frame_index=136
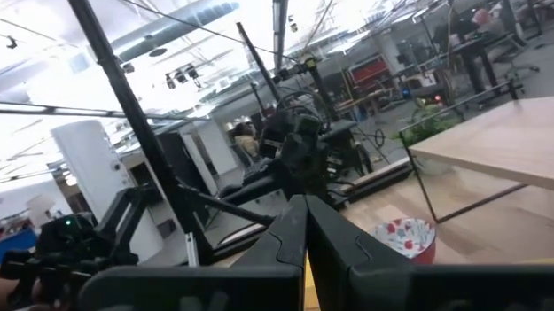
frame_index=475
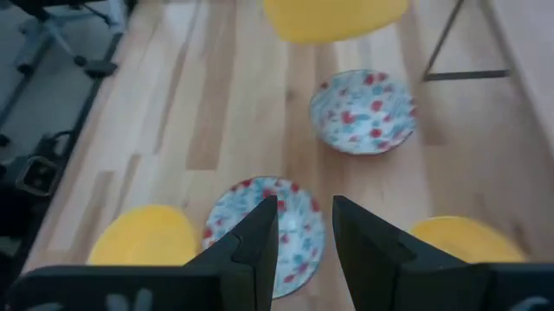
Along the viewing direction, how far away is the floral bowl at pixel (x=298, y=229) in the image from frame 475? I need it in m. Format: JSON {"estimate_m": 0.3}
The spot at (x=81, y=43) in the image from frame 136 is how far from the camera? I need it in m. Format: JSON {"estimate_m": 3.6}
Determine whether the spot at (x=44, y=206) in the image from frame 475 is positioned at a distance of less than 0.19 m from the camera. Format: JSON {"estimate": false}
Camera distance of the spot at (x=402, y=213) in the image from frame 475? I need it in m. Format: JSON {"estimate_m": 0.3}
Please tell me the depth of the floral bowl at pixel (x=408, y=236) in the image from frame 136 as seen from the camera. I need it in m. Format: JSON {"estimate_m": 0.5}
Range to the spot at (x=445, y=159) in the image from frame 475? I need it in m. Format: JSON {"estimate_m": 0.3}
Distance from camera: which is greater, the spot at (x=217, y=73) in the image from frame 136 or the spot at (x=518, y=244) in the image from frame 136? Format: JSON {"estimate": "spot at (x=217, y=73) in the image from frame 136"}
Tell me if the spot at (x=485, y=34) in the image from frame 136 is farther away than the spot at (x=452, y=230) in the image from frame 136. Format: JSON {"estimate": true}
